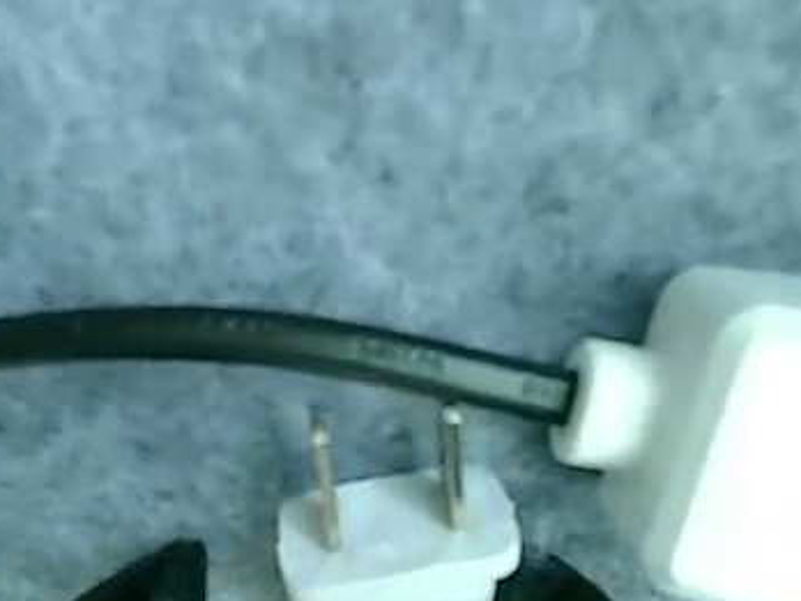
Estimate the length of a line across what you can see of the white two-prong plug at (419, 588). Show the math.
Real span ≈ 2.1 cm
Endpoints: (291, 598), (495, 583)
Apparent span = √((495 − 291)² + (598 − 583)²) = 205 px
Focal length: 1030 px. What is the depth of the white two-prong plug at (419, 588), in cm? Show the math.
Distance = focal length × real span / apparent span = 1030 × 2.1 / 205 = 10.6 cm
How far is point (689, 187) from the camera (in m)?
0.091
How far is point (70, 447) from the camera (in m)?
0.108
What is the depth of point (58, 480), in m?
0.111
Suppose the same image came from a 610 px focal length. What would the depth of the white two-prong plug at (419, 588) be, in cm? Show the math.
Distance = focal length × real span / apparent span = 610 × 2.1 / 205 = 6.2 cm
